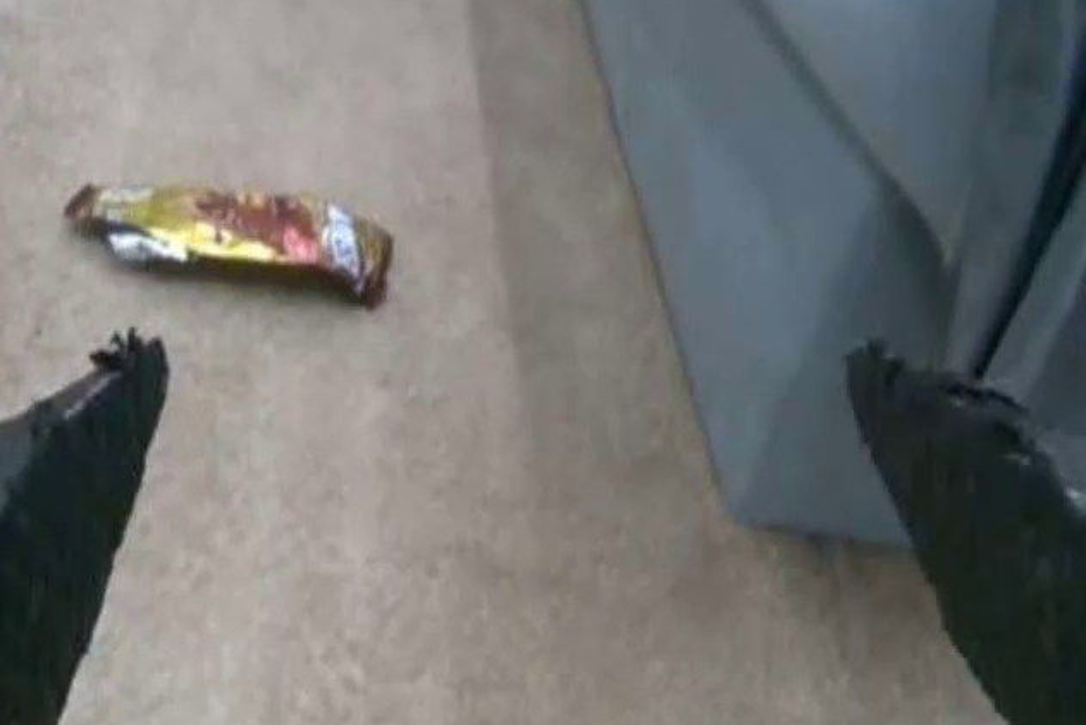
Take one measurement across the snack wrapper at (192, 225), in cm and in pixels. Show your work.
Actual size ≈ 20.5 cm
Edges: (68, 203), (392, 261)
Apparent size = √((392 − 68)² + (261 − 203)²) = 329 px
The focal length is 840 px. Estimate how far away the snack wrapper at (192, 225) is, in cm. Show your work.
Depth = focal length × actual size / apparent size = 840 × 20.5 / 329 = 52.3 cm
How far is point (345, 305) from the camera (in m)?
0.534
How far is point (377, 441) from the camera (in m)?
0.469
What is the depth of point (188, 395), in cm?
46.2
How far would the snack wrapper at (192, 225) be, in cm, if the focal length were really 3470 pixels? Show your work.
Depth = focal length × actual size / apparent size = 3470 × 20.5 / 329 = 216.2 cm
